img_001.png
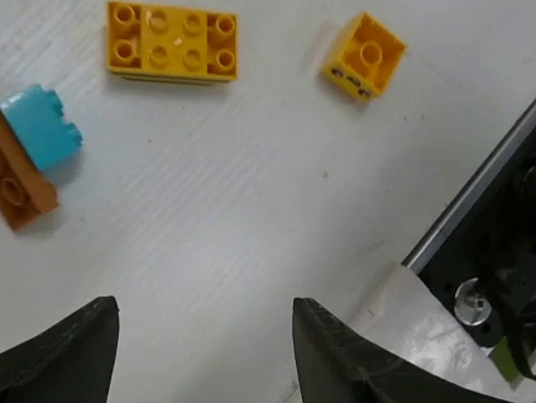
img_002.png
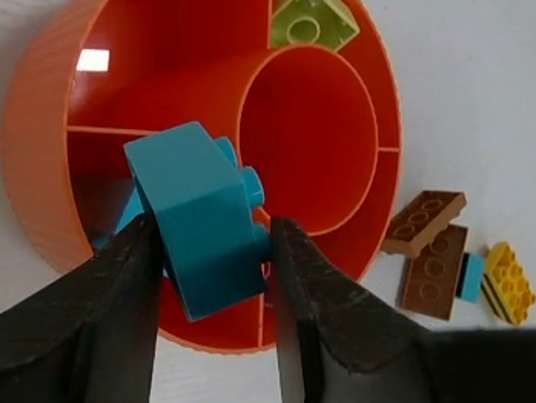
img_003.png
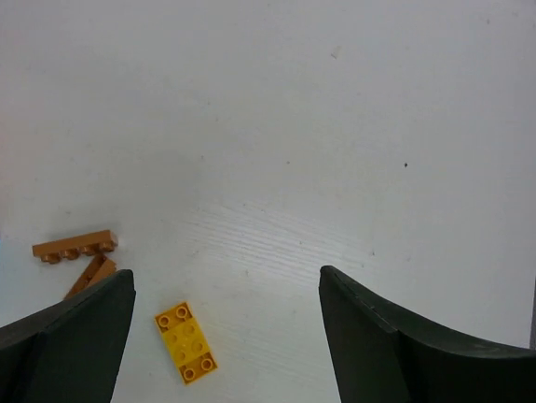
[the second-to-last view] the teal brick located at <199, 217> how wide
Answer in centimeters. 2.5 centimetres
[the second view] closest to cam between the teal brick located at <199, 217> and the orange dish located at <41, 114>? the teal brick
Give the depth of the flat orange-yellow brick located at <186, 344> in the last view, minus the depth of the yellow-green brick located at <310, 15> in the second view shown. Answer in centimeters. 8.2 centimetres
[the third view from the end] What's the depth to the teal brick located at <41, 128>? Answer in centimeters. 20.7 centimetres
